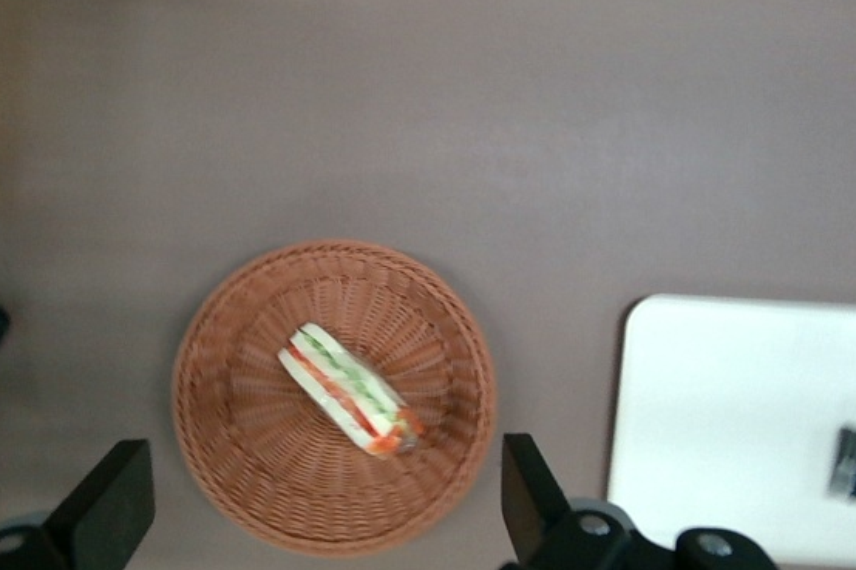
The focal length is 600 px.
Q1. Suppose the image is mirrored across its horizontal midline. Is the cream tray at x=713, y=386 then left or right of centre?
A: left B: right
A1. B

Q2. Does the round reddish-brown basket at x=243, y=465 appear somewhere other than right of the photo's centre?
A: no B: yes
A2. B

